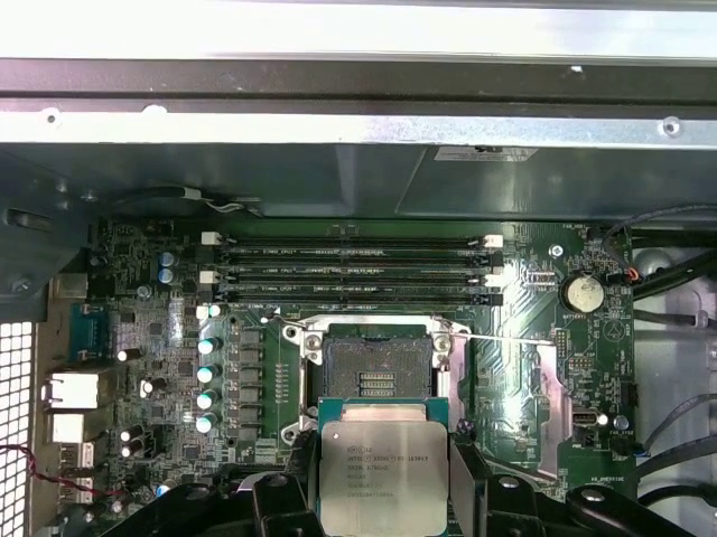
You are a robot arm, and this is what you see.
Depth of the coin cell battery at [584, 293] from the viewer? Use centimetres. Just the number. 24.1
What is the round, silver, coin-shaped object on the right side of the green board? It's a coin cell battery.
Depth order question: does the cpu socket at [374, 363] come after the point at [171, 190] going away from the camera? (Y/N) Y.
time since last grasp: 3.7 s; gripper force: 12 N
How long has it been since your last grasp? 3.7 seconds
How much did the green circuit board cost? I can't tell its price from the photo.
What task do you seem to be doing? I seem to be installing a processor on a computer motherboard, or removing one.
